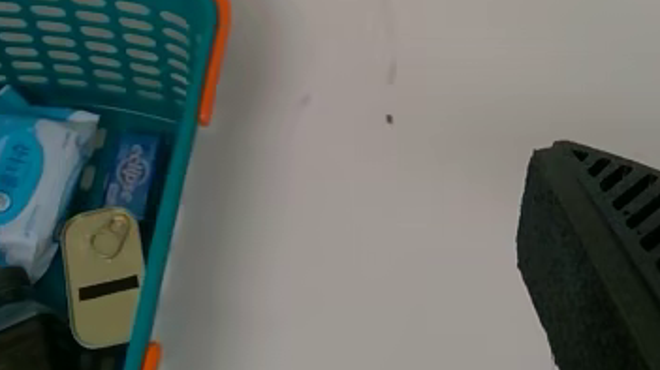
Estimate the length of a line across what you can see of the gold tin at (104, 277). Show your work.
Actual size ≈ 9.9 cm
Opposite edges: (96, 211), (113, 345)
Apparent size = √((113 − 96)² + (345 − 211)²) = 135 px
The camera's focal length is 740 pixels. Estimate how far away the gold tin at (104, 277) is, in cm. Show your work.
Distance from the camera = focal length × actual size / apparent size = 740 × 9.9 / 135 = 54.3 cm
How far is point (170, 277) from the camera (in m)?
0.440
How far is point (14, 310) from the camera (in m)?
0.501
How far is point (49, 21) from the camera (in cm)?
55.8
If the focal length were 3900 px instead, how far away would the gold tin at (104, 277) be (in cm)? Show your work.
Distance from the camera = focal length × actual size / apparent size = 3900 × 9.9 / 135 = 286.0 cm
